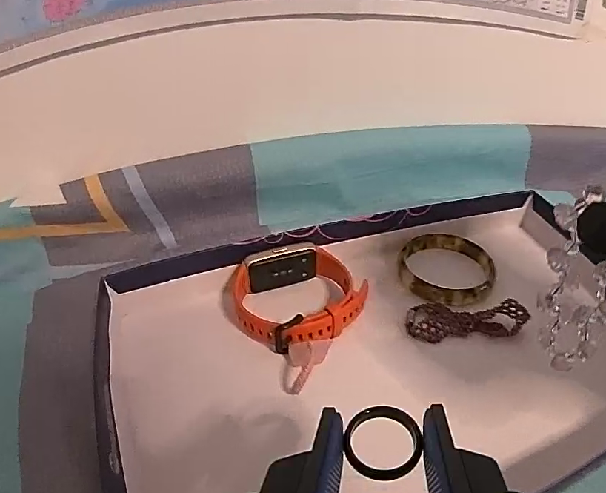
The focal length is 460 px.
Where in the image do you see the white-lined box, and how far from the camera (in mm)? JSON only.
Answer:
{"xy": [116, 411], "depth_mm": 183}

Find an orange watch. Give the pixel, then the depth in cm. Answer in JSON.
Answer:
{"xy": [295, 294], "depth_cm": 26.2}

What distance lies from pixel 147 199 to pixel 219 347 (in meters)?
0.139

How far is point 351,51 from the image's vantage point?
0.318m

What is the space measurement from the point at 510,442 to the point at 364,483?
71 mm

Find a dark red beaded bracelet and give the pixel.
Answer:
(465,322)

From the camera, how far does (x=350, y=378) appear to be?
0.695 ft

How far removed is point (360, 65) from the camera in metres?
0.326

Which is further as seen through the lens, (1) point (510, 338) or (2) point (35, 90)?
(2) point (35, 90)

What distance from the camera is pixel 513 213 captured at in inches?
12.15

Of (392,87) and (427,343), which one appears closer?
(427,343)

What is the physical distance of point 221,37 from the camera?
0.945ft

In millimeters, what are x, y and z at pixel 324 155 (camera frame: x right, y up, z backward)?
(15, 69, -340)

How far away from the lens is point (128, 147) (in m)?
0.311

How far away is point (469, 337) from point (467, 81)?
0.235 meters

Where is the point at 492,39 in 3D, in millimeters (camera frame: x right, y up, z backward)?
(151, 182, -336)

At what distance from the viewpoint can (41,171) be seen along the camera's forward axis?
296mm

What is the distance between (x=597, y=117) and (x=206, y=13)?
0.403m

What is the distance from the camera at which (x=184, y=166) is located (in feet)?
1.041

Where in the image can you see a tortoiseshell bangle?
(447, 270)

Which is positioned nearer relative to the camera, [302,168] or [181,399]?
[181,399]

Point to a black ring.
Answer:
(381,444)
